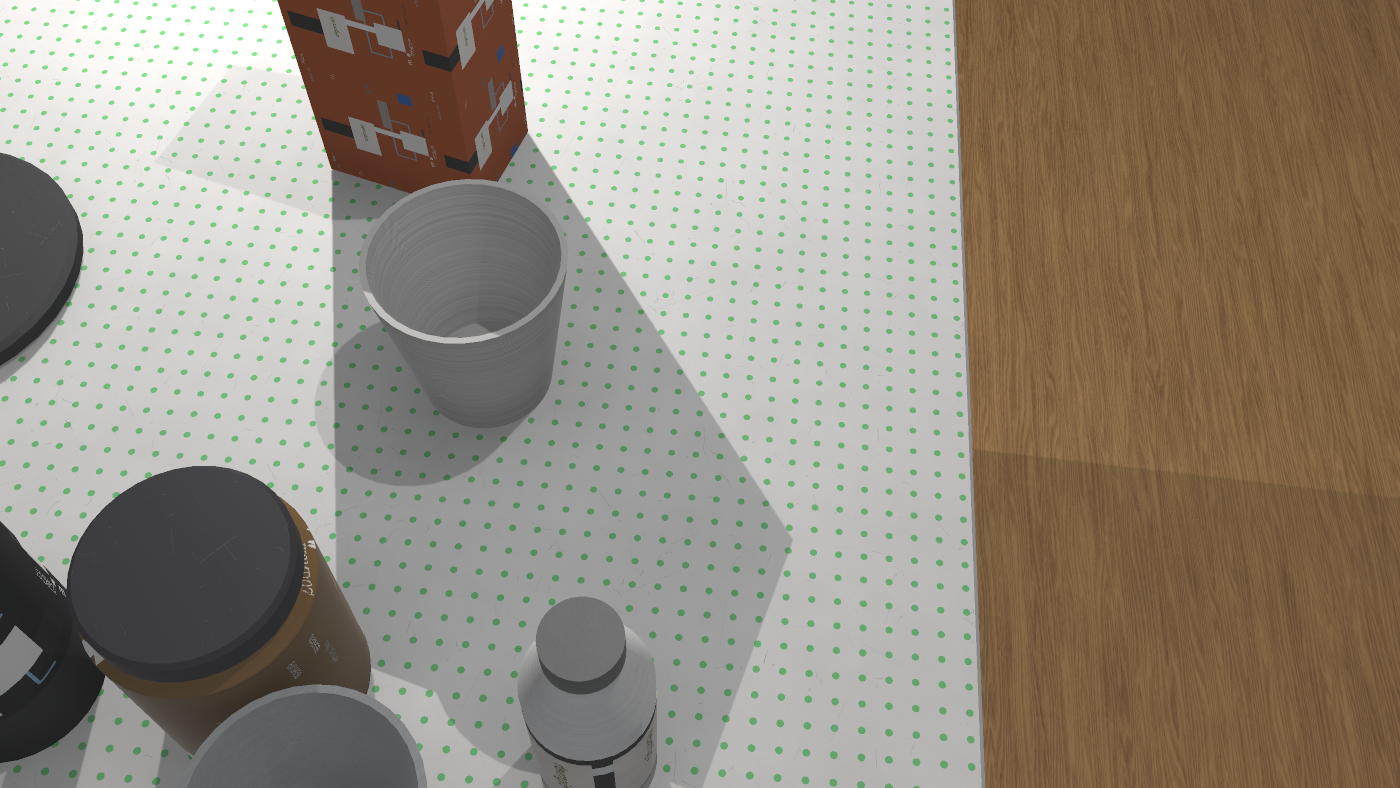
depth reading for the cup @ (470, 289): 0.643 m
the bottle @ (589, 699) z-depth: 0.440 m
the spot at (593, 718) → the bottle @ (589, 699) length: 0.010 m
